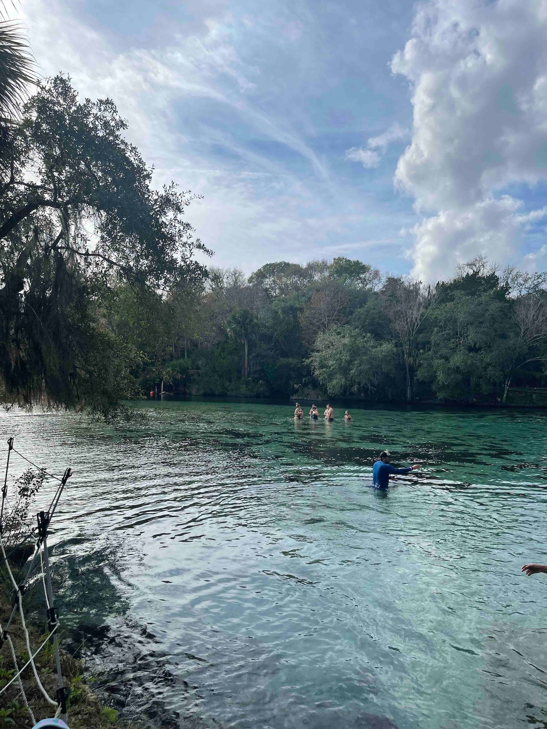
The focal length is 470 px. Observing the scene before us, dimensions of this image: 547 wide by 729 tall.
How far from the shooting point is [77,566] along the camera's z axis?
9.06 m

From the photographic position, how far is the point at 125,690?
5496 mm

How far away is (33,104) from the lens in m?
10.3

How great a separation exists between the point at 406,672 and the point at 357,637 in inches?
38.5

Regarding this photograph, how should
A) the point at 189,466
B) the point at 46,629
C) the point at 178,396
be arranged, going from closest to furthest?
the point at 46,629
the point at 189,466
the point at 178,396

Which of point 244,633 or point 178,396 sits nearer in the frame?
point 244,633

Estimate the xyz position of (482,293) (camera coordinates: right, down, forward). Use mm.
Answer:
(27057, -9215, 60250)

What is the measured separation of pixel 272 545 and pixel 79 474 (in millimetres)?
9869

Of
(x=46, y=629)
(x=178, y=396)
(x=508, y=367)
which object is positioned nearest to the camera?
(x=46, y=629)

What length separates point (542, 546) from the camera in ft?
34.0

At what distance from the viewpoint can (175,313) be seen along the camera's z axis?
13.1m

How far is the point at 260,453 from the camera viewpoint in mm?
22797

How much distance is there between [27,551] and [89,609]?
7.91ft

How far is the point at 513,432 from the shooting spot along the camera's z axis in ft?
102

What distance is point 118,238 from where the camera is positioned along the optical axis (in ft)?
38.2

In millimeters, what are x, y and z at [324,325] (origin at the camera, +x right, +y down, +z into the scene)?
(7506, -5755, 68875)

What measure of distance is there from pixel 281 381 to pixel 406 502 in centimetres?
5611

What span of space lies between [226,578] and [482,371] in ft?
171

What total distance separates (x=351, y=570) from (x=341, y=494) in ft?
19.1

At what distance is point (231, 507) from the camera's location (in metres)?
13.6

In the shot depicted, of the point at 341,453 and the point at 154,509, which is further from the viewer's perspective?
the point at 341,453

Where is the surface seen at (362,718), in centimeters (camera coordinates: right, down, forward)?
(101, 400, 527)

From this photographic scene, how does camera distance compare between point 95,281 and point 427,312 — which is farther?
point 427,312
